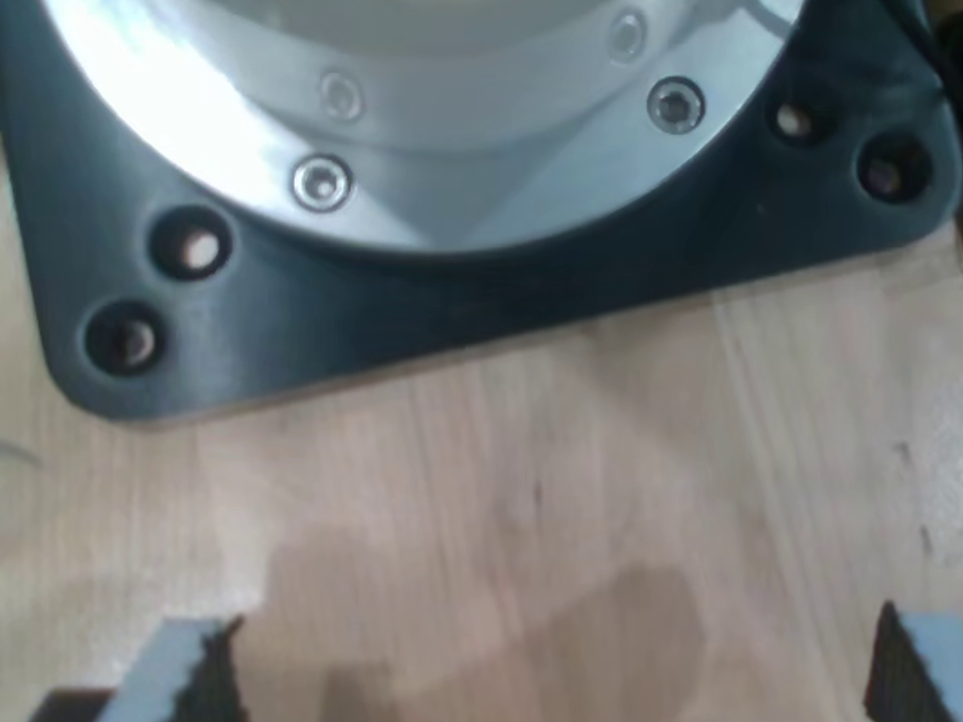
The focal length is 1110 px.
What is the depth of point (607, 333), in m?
0.183
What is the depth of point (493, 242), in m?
0.167
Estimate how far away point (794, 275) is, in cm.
18.6
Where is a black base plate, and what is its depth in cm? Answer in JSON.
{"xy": [293, 315], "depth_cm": 17.5}
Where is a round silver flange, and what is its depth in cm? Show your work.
Location: (475, 157)
Edges: (84, 71), (752, 93)
Span in pixels = √((752 − 84)² + (93 − 71)²) = 668 px
True span ≈ 9.9 cm
Depth = focal length × true span / span in pixels = 1110 × 9.9 / 668 = 16.5 cm
